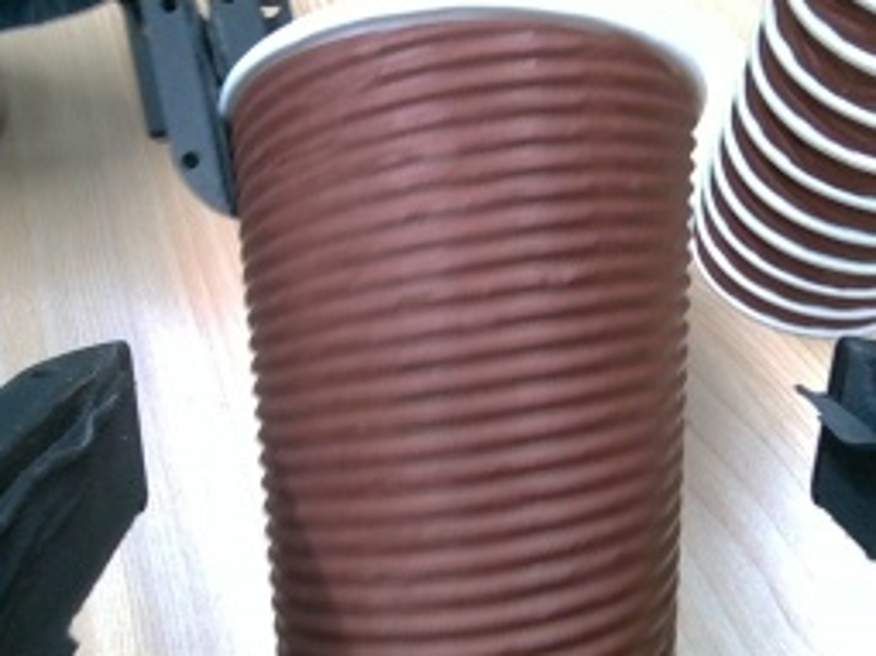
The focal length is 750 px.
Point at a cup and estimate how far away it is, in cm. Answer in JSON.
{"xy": [462, 132], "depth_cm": 9.7}
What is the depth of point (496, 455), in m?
0.099
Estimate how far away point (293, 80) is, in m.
0.106
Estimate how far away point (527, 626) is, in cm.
10.0
